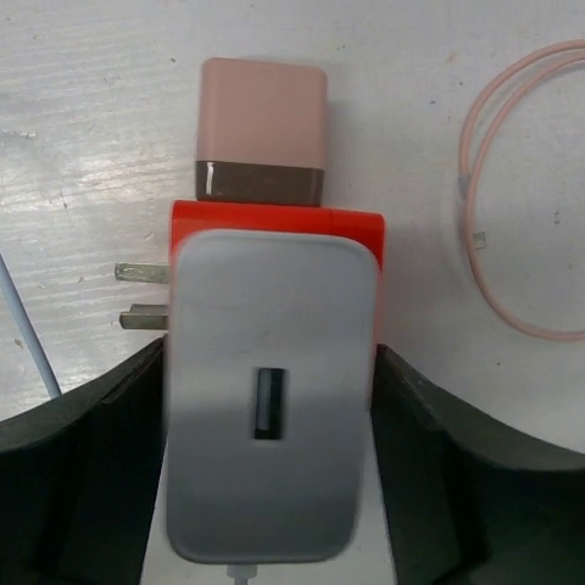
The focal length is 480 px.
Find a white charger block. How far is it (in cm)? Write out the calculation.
Pixel: (272, 335)
Edges: (260, 563), (277, 233)
Apparent span = sqrt((277 - 260)^2 + (563 - 233)^2) = 330 px
Physical span: about 8.0 cm
Distance from the camera = focal length * physical span / apparent span = 480 * 8.0 / 330 = 11.6 cm
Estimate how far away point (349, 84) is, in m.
0.18
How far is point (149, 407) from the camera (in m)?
0.12
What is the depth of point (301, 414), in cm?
11.2
